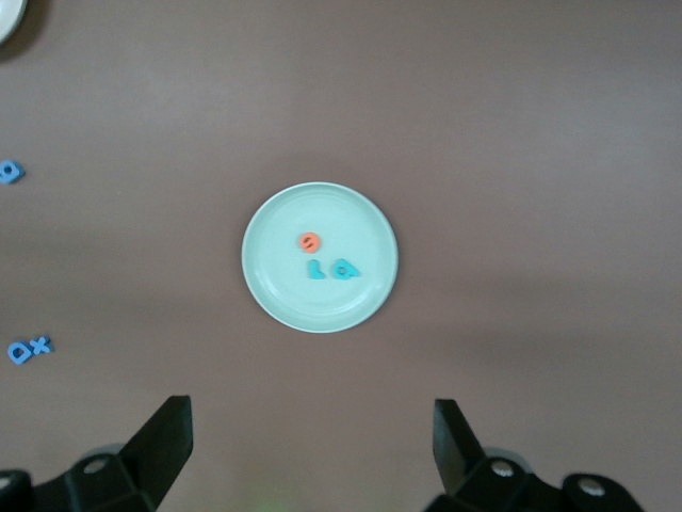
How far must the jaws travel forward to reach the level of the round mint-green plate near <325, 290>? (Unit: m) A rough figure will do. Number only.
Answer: 0.39
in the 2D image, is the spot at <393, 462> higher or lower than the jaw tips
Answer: lower
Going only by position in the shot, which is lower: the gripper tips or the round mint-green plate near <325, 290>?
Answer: the gripper tips
